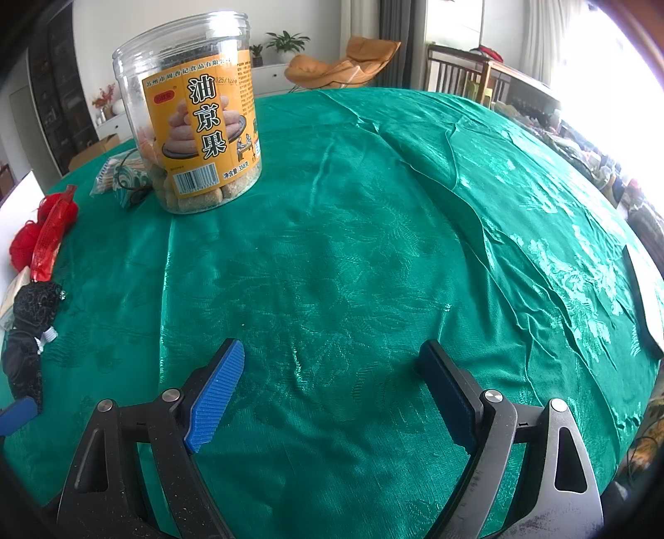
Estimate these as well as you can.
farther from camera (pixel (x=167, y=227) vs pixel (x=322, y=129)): Pixel (x=322, y=129).
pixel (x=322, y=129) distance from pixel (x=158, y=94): 9 inches.
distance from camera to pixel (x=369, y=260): 6 inches.
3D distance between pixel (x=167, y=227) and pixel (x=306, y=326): 6 inches.
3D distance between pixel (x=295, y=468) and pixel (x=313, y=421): 1 inch.
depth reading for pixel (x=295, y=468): 3 inches.
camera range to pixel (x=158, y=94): 4 inches.
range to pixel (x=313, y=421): 4 inches.
